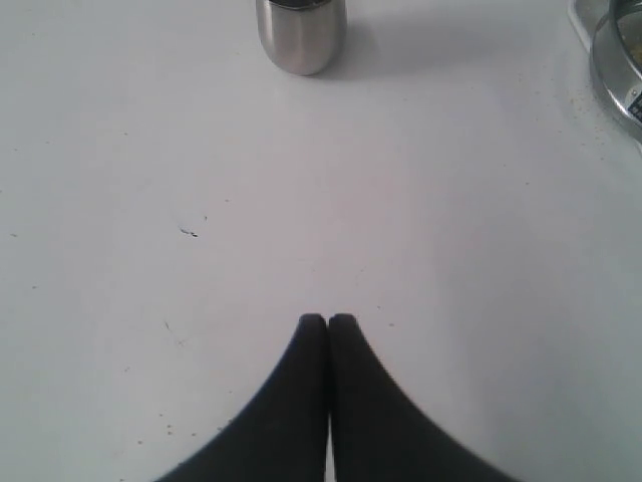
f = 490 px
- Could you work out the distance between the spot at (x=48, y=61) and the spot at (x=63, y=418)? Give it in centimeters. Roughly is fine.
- 31 cm.
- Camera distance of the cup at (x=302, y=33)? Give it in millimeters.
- 383 mm.
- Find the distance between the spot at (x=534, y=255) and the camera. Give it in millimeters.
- 351 mm.
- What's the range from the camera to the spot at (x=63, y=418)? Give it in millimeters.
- 308 mm.
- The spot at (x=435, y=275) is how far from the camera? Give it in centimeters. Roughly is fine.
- 34 cm.
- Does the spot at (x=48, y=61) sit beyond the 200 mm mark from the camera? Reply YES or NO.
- YES.
